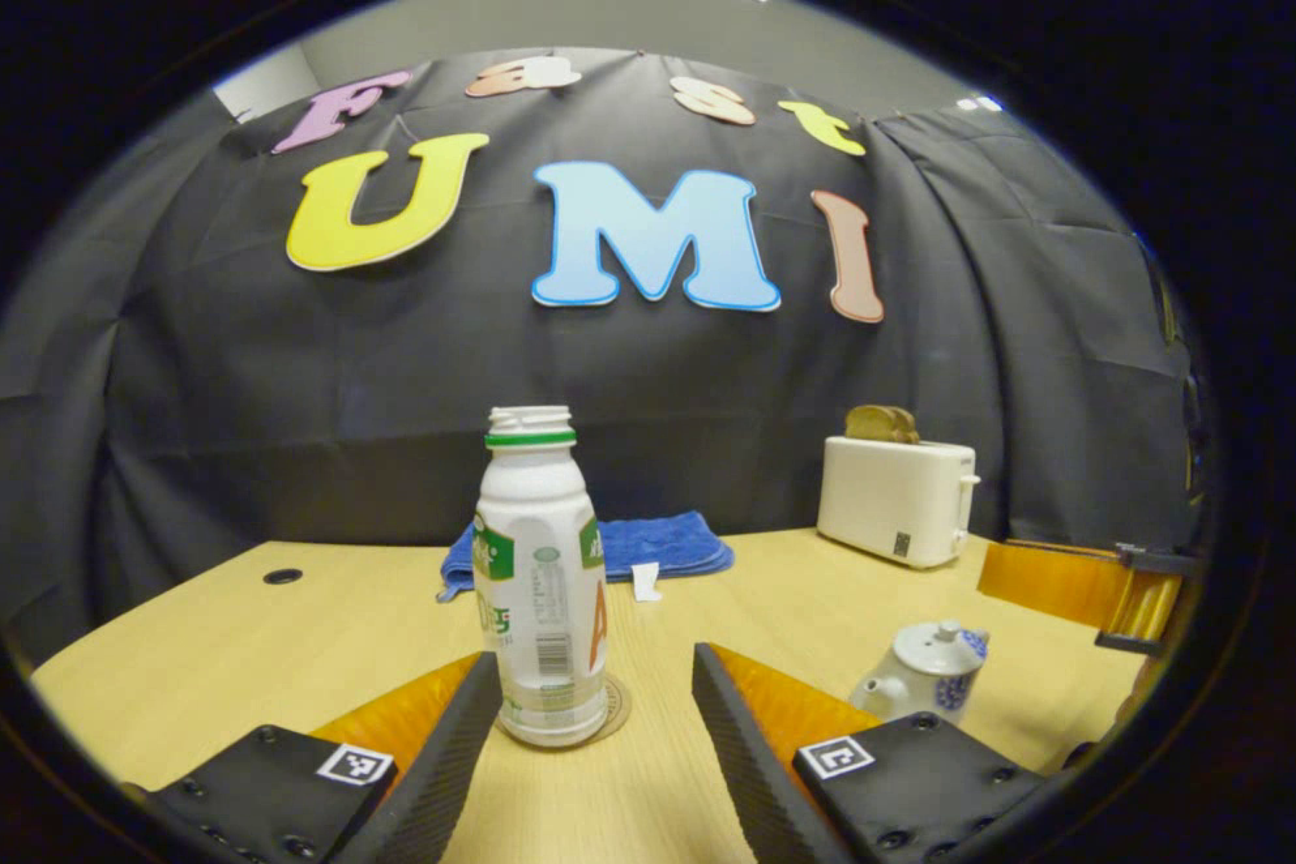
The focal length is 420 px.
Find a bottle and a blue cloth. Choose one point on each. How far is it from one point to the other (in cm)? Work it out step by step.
Bottle: pixel (540, 569), depth: about 16.2 cm
Blue cloth: pixel (674, 539), depth: about 50.5 cm
Gap in the image plane: about 13.5 cm
Depth gap = 50.5 - 16.2 = 34.3 cm
Distance = sqrt(gap in the image plane^2 + depth gap^2) = sqrt(13.5^2 + 34.3^2) = 36.9 cm
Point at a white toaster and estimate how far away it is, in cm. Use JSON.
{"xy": [894, 504], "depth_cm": 41.6}
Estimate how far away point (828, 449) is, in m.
0.54
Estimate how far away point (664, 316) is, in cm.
54.8
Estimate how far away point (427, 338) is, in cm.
53.7
